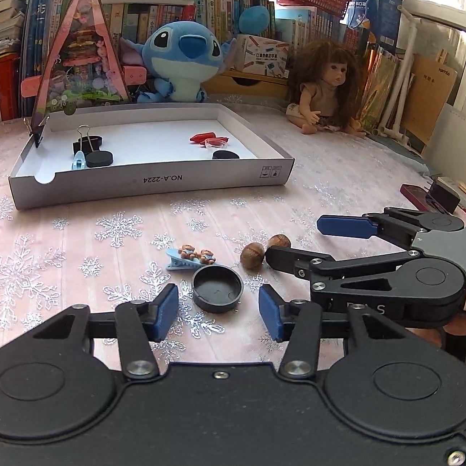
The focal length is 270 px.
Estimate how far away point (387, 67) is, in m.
0.604
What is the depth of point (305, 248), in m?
0.234
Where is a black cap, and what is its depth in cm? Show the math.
Location: (218, 289)
Edge pixels: (192, 284), (241, 294)
Apparent size = √((241 - 192)² + (294 - 284)²) = 50 px
Real size ≈ 3.3 cm
Distance from the camera = focal length · real size / apparent size = 270 · 3.3 / 50 = 17.8 cm
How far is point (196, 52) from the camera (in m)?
0.381
